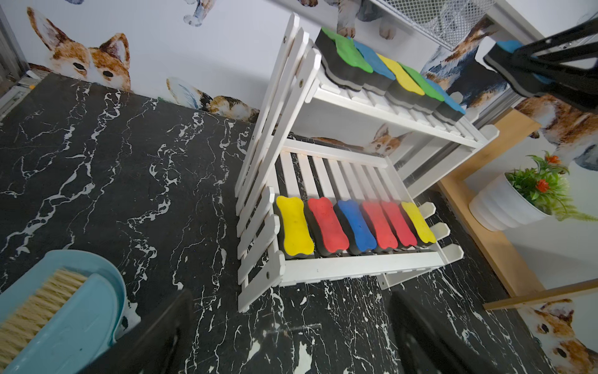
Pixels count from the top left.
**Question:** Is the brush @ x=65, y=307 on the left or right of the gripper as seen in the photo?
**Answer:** left

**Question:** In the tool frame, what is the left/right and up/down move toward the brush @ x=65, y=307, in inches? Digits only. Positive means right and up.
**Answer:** (-9.7, -5.1)

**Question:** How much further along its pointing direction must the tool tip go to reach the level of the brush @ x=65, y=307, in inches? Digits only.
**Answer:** 3.3

